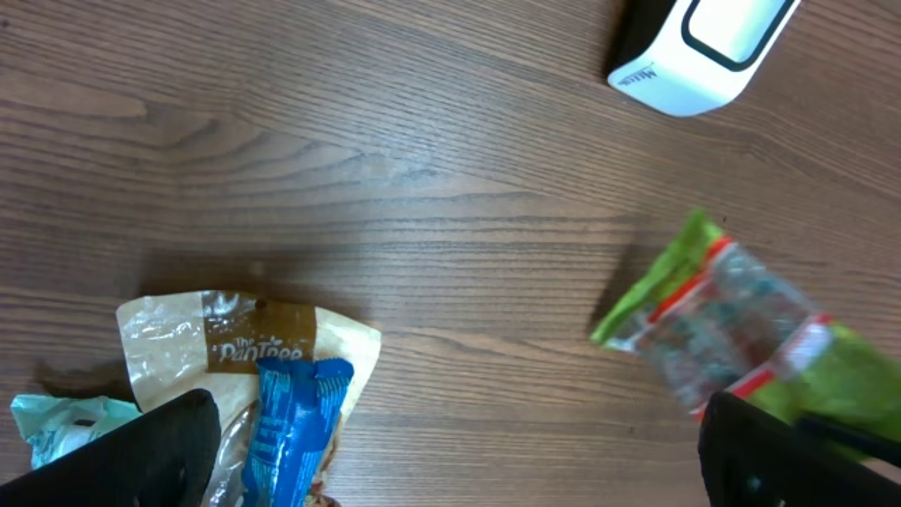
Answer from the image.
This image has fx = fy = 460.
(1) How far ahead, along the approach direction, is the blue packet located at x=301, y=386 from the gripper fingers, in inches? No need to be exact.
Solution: About 5 inches, forward only.
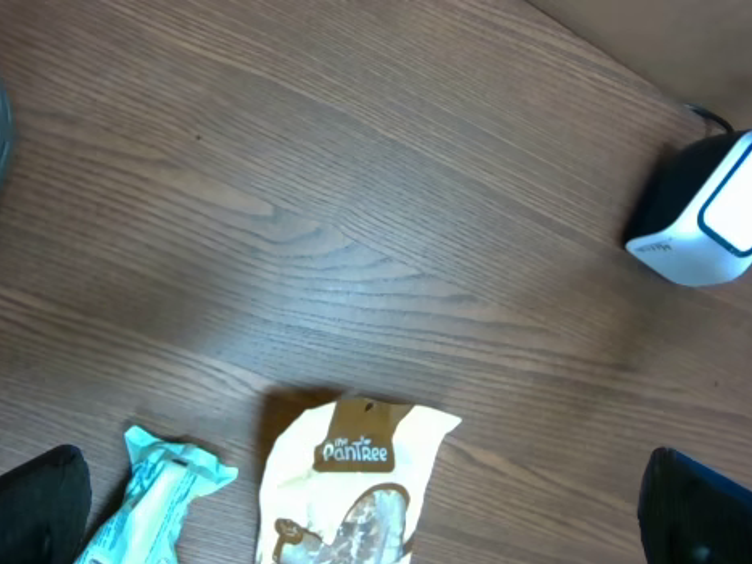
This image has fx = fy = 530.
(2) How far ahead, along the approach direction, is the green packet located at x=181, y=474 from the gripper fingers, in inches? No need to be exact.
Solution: About 7 inches, forward only.
